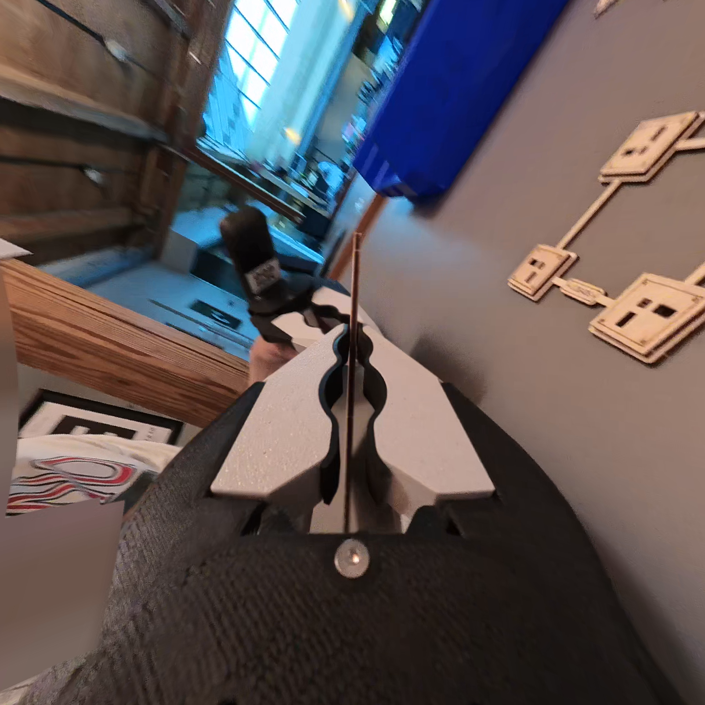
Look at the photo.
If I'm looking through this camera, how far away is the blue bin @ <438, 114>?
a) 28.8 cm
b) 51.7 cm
a) 28.8 cm
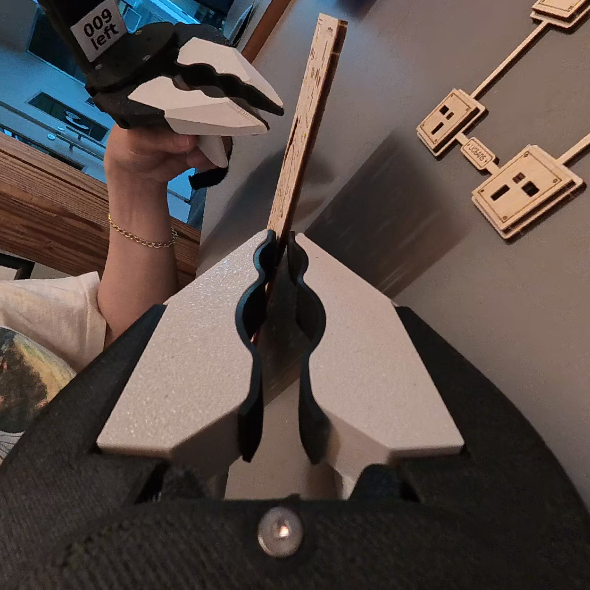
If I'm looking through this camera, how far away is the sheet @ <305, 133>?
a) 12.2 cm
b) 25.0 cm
a) 12.2 cm
